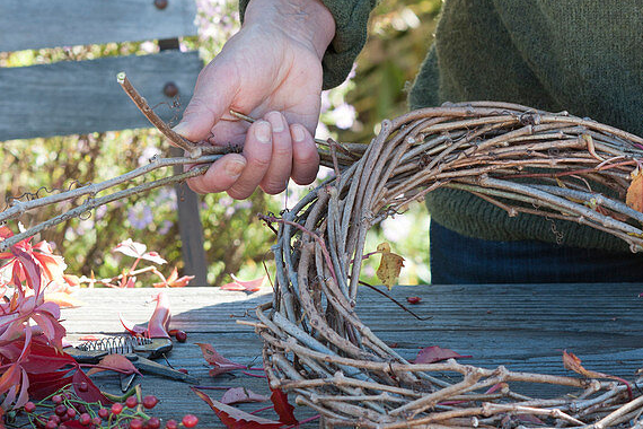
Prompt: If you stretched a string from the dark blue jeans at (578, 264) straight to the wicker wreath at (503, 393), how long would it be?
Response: 50 centimeters

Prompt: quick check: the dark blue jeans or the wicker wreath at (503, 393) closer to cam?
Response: the wicker wreath

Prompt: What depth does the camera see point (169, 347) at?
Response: 126 centimeters

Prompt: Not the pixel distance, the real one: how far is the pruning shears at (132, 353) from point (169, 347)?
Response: 3 centimeters

